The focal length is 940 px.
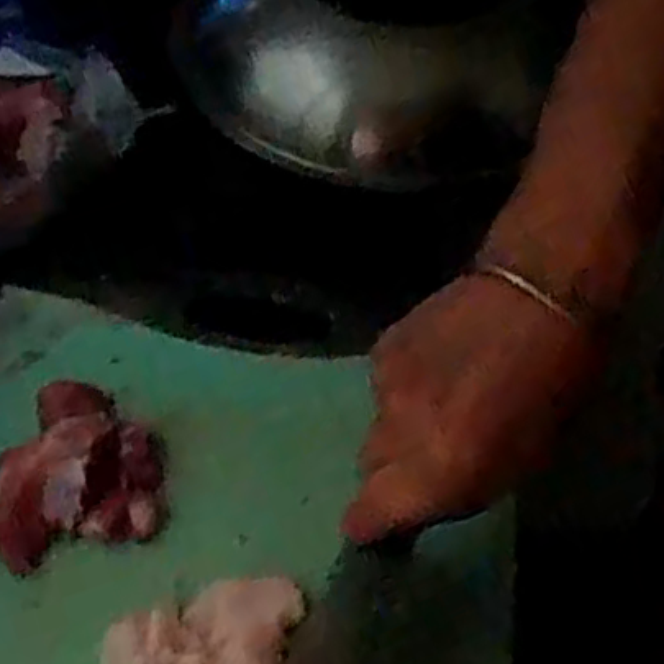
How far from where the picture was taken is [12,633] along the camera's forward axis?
432 millimetres

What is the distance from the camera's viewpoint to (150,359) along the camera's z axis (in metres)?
0.52

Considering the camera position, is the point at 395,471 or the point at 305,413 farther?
the point at 305,413

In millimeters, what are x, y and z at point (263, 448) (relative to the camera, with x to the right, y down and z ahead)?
(-36, 61, 487)

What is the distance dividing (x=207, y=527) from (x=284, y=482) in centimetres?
4.5

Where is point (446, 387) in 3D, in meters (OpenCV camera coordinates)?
(0.044, 0.022, 0.363)

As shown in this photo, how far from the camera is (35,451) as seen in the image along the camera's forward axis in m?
0.45

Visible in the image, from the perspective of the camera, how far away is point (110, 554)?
0.45 m

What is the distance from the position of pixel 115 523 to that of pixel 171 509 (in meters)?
0.03

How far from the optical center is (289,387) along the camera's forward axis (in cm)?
50.8

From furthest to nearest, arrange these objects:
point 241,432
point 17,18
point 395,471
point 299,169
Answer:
point 17,18 > point 299,169 > point 241,432 > point 395,471

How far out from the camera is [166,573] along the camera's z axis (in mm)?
454

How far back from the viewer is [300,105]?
0.66 meters

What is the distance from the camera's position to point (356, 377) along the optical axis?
511mm

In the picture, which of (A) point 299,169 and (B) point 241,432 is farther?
(A) point 299,169

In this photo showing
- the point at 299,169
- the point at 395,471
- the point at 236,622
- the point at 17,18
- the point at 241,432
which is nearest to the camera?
the point at 395,471

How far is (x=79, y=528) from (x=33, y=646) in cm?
5.7

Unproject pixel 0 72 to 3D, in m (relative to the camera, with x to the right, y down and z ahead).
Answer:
(-0.220, -0.172, 0.615)

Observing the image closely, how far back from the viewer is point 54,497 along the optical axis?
44.0 centimetres

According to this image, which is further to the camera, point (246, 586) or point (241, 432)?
point (241, 432)

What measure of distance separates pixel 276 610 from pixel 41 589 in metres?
0.11

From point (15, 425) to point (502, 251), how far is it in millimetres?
272

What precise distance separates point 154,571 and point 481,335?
203mm
